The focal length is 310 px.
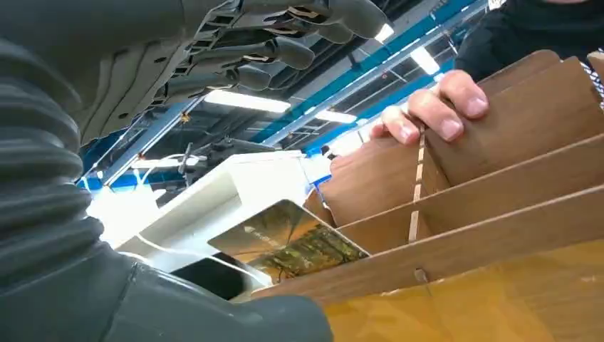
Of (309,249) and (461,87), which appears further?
(461,87)

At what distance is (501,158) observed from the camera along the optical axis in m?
0.193

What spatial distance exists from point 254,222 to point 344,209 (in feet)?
0.455

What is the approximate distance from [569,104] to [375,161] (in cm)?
12.0

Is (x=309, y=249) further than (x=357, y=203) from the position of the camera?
No

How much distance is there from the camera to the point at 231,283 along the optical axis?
2.468 feet

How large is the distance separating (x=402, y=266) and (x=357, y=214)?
0.122 m

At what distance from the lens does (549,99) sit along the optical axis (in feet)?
0.585

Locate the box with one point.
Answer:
(499, 214)

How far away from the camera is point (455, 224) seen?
0.474 feet

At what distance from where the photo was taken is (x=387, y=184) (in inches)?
9.17

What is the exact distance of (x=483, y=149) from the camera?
0.646 feet

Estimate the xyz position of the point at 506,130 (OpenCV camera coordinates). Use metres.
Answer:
(0.123, -0.029, 0.190)

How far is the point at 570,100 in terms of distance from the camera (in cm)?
17.3

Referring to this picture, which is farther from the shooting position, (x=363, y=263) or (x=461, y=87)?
(x=461, y=87)

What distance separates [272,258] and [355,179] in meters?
0.120

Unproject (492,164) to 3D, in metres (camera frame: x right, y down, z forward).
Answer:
(0.117, -0.007, 0.195)

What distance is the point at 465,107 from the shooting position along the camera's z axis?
0.196 m
